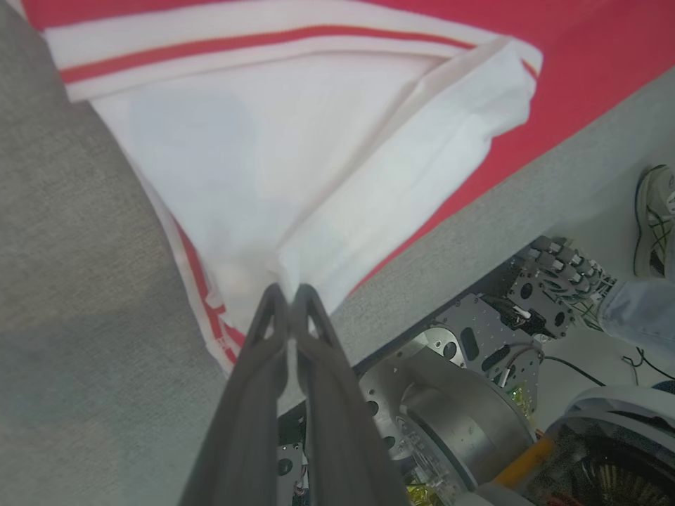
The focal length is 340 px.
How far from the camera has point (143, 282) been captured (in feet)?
0.416

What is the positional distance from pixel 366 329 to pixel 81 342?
12.9 centimetres

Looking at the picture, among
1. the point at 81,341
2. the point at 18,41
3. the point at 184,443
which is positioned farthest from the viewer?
the point at 184,443

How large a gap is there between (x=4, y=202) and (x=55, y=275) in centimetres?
2.9

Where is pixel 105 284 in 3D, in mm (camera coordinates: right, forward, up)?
(-87, 120, -12)

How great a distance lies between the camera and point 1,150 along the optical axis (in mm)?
96

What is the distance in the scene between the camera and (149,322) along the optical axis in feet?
0.430

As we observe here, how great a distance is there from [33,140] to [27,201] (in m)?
0.020

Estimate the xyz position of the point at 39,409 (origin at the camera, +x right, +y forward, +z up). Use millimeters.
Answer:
(-115, 116, -60)

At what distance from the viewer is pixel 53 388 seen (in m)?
0.117

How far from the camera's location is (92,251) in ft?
0.378

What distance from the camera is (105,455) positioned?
0.437 feet

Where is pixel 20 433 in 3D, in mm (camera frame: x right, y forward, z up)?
(-122, 113, -70)

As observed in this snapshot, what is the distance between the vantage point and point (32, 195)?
4.05 inches

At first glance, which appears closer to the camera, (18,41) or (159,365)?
(18,41)

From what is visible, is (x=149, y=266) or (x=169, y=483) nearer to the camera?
(x=149, y=266)

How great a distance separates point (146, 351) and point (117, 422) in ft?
0.114

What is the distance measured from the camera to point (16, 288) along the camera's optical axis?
105mm

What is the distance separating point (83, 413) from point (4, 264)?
0.067 meters

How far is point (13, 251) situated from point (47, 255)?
10 mm

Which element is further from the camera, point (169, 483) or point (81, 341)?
point (169, 483)

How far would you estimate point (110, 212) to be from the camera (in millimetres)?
116

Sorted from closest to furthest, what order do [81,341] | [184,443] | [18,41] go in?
[18,41] < [81,341] < [184,443]
